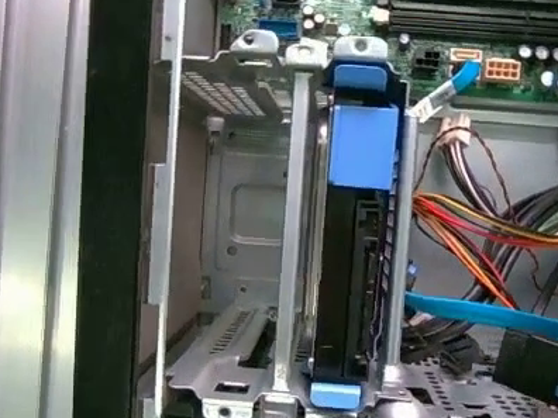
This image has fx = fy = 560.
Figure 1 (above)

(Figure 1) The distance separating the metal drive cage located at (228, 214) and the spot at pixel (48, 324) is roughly 5.4 in.
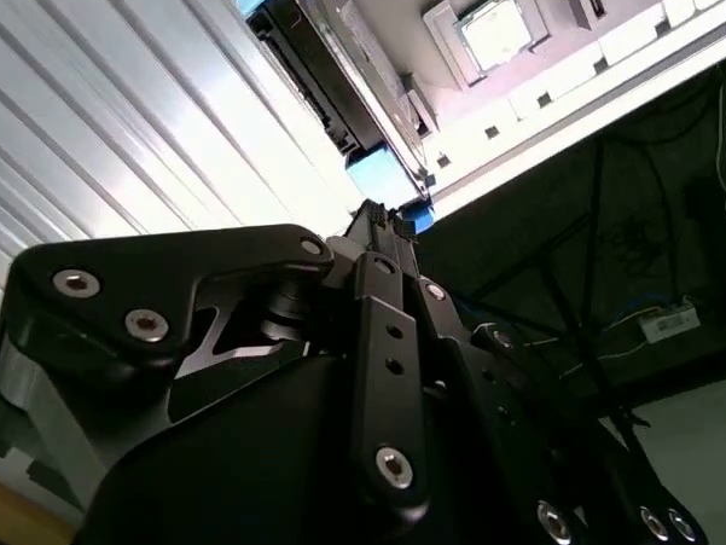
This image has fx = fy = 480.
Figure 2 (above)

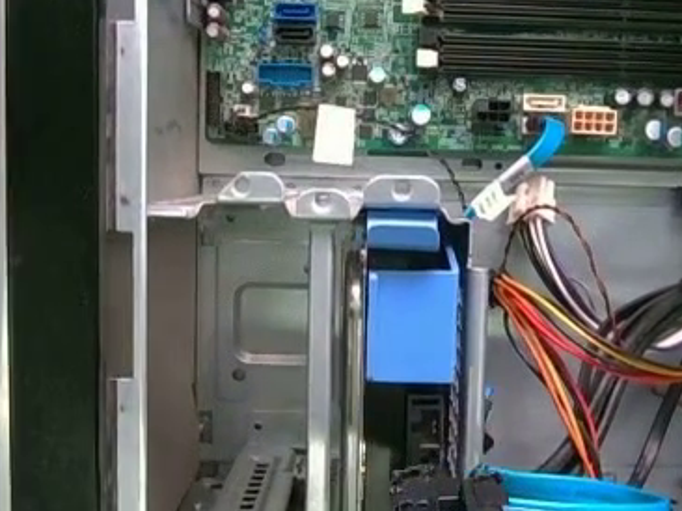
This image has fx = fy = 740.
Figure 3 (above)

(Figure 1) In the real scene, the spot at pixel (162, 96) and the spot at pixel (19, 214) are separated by 8.9 in, point to point.
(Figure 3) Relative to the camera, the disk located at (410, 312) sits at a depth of 6.8 in.
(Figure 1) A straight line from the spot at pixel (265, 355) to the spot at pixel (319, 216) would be 3.3 in long.
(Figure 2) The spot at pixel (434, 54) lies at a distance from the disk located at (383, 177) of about 6.0 in.
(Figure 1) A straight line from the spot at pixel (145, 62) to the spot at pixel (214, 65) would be 1.2 in long.
